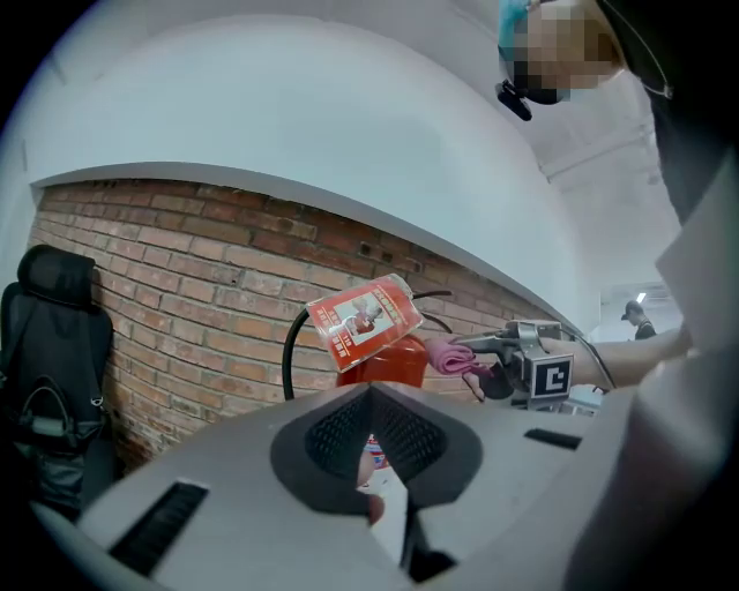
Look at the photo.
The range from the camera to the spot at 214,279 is 38.2 centimeters.
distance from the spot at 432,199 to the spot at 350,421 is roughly 54.7 centimeters
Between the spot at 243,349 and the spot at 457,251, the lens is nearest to the spot at 243,349.
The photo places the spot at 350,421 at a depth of 8.4 centimeters.
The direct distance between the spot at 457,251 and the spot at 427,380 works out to 46.7 centimeters.
